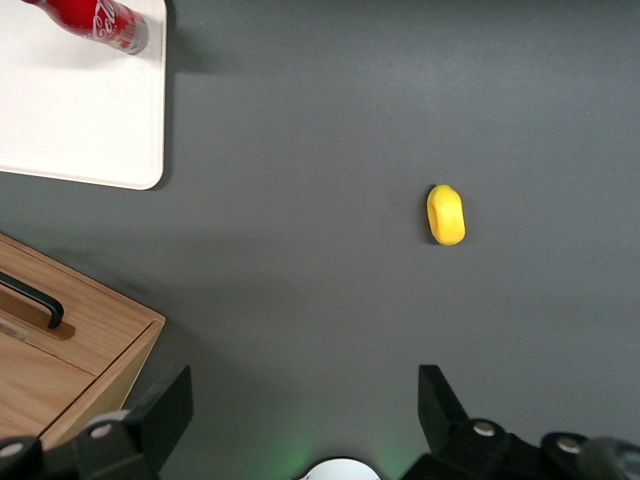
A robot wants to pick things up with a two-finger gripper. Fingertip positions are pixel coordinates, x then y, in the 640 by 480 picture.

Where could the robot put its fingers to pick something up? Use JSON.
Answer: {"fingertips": [[421, 217], [464, 210]]}

